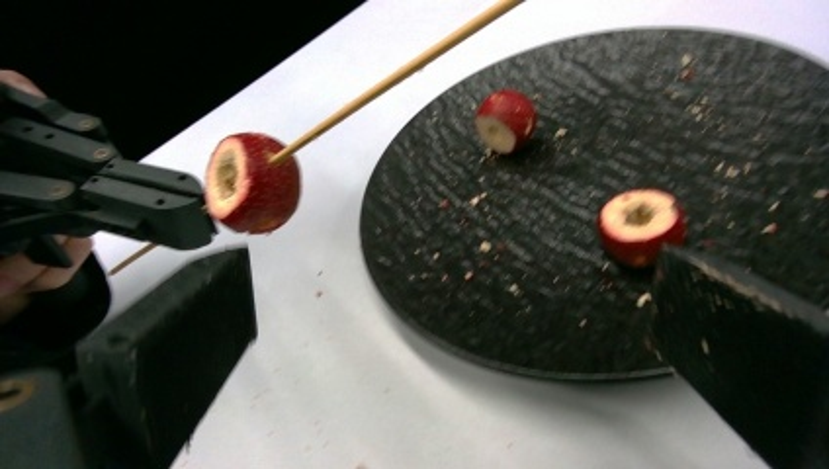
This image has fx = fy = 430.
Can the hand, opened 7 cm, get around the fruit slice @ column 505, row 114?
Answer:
Yep
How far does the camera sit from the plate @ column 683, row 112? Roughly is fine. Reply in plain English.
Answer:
The plate @ column 683, row 112 appears at a camera distance of 20 cm.
